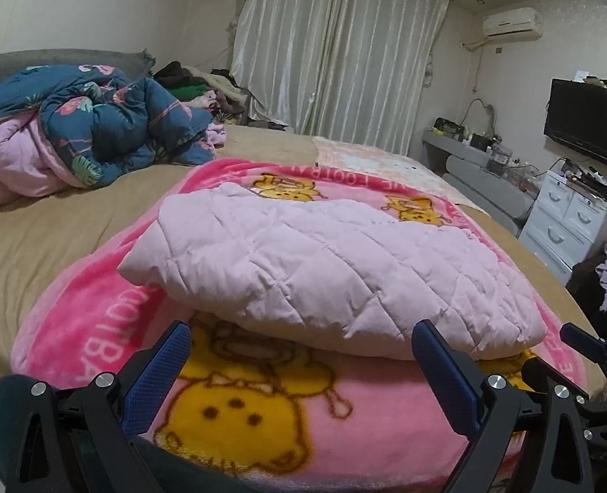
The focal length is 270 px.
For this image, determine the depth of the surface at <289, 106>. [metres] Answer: 2.66 m.
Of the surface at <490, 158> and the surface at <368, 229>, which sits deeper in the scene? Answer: I think the surface at <490, 158>.
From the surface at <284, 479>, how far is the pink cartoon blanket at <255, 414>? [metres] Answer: Around 0.07 m.
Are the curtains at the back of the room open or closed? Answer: The curtains are closed.
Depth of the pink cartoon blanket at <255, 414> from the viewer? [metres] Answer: The pink cartoon blanket at <255, 414> sits about 0.22 m away.
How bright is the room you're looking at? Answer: Fairly dim indoor lighting
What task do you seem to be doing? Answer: I seem to be folding or arranging a pale pink quilted cover on a bed.
